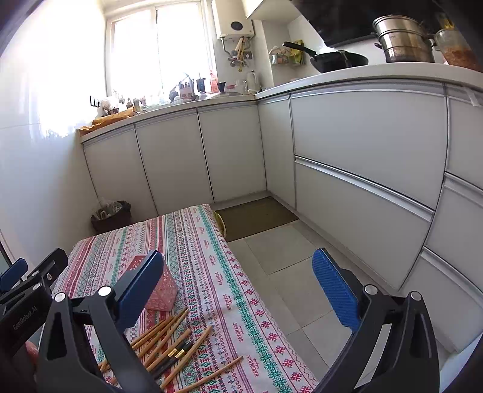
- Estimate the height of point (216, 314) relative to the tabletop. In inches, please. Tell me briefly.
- Point (216, 314) is 0.0 in above the tabletop.
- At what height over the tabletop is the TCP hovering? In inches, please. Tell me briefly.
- The tool tip's height over the tabletop is 9.0 in.
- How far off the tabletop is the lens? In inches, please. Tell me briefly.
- The camera is 12.3 in above the tabletop.
